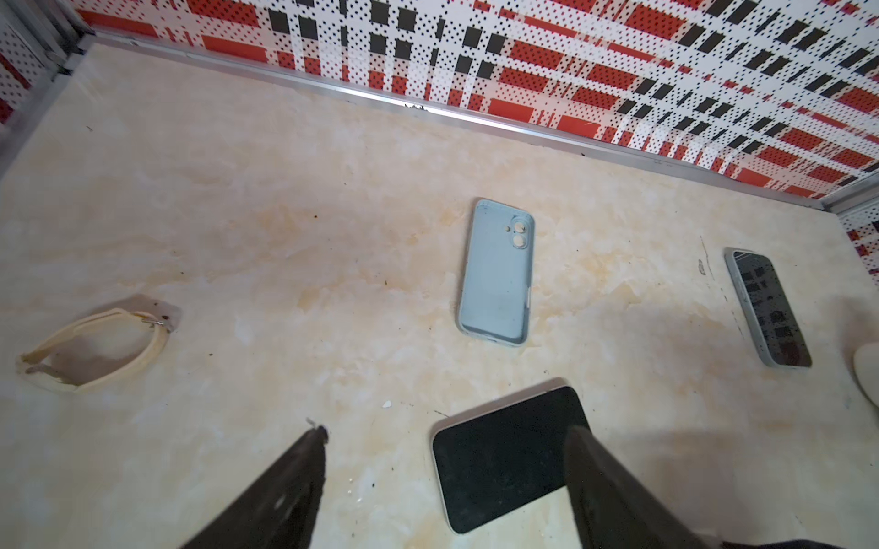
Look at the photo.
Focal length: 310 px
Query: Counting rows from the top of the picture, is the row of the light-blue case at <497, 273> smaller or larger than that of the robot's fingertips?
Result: smaller
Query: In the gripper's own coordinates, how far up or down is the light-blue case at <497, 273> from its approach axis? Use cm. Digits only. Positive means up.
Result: -6.4
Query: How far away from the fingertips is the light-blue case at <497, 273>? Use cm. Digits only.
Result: 24.9
